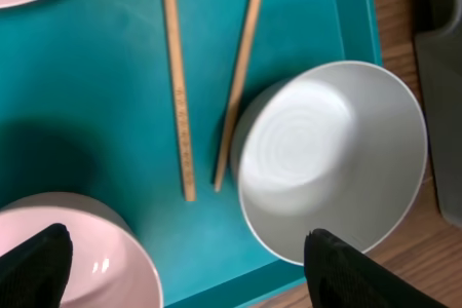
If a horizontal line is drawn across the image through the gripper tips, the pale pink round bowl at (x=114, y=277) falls below it.
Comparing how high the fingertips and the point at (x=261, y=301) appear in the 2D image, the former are higher.
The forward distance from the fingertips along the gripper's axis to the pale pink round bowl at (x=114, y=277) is 7.4 centimetres.
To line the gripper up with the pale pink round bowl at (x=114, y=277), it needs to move 4.7 centimetres to the left.
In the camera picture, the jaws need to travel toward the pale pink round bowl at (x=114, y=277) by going down.
